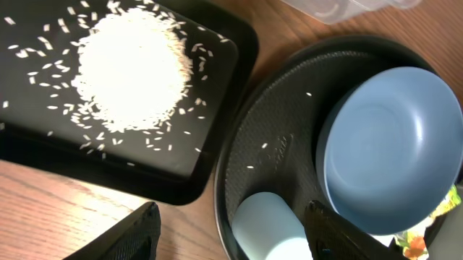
Q1. Which object has the larger distance to the gripper's fingertips, the round black tray at pixel <283, 113> or the bowl at pixel <389, 146>?
A1. the bowl

Q2. Horizontally, is the gripper to the left or right of the black rectangular tray at pixel <166, 179> in the frame?
A2. right

Q3. Would the fingertips stop short of being level with the black rectangular tray at pixel <166, 179> if the gripper moved 2 in the way it points? Return a boolean.
A3. true

